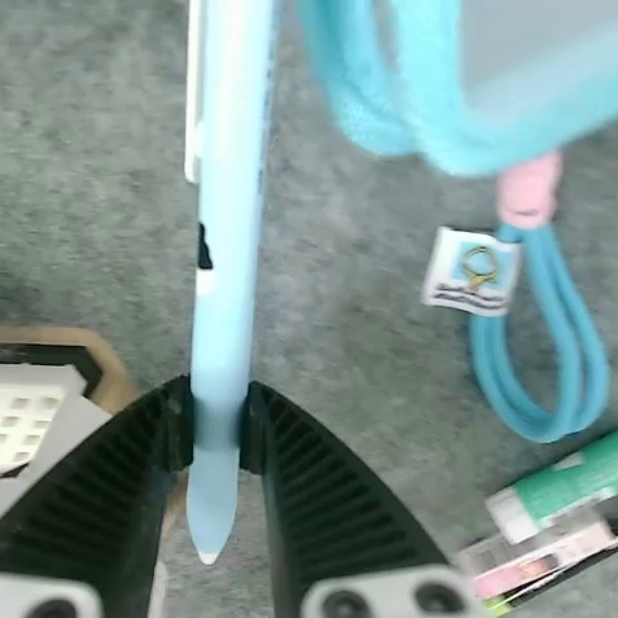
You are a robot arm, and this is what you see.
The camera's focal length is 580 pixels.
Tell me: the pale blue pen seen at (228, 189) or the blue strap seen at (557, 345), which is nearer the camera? the pale blue pen
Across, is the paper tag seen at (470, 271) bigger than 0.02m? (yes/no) yes
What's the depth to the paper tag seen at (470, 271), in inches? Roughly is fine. 8in
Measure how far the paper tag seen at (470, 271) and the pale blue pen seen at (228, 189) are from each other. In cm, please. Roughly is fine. 12cm
